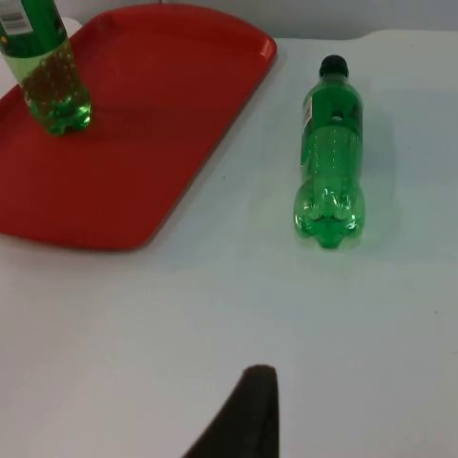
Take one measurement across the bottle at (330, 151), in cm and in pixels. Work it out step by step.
True span ≈ 5.5 cm
Endpoints: (301, 151), (361, 151)
Apparent span = 361 − 301 = 60 px
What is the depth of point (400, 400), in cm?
41.2
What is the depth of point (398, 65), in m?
0.682
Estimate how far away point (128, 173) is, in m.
0.578
